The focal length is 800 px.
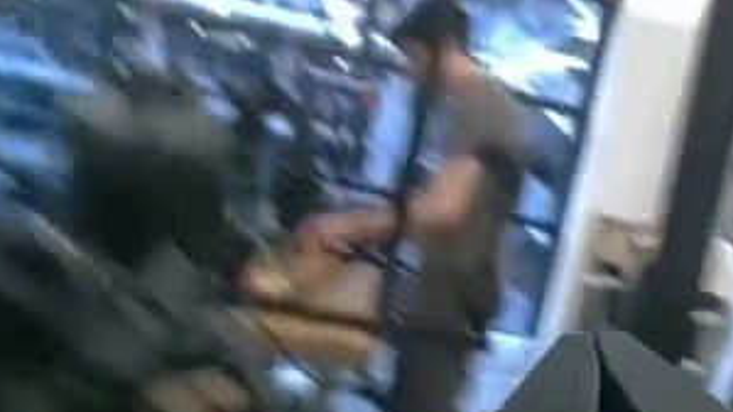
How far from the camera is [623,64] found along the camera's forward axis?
14.326ft

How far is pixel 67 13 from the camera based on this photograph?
14.990 ft

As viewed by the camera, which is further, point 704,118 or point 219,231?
point 704,118

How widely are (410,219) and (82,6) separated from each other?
10.493 ft

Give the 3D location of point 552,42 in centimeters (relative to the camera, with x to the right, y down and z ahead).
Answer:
(106.8, -93.5, 446.5)

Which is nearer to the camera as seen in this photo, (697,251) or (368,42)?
(697,251)

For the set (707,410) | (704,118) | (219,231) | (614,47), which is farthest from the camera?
(614,47)

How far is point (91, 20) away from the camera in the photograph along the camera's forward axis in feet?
14.98

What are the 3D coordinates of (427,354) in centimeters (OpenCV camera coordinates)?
(16.0, 37.6, 201.5)

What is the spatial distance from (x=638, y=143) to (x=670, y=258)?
161.26 inches

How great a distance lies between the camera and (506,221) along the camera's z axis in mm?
1974

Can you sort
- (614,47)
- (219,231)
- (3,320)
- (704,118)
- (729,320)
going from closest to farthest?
(3,320), (219,231), (704,118), (729,320), (614,47)

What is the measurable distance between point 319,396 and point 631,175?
2991 mm

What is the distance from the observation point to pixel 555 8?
4456 mm

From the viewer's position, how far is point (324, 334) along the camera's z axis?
6.256 ft

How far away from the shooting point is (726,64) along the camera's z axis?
0.52 metres

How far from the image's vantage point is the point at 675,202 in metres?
0.54

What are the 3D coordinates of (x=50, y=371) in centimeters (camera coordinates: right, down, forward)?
(-11.3, 6.1, 31.6)

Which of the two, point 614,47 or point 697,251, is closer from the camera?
point 697,251

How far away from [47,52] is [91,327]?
4.61m

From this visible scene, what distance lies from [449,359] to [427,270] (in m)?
0.24

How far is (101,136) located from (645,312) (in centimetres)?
37.5

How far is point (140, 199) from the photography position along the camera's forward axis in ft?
1.21
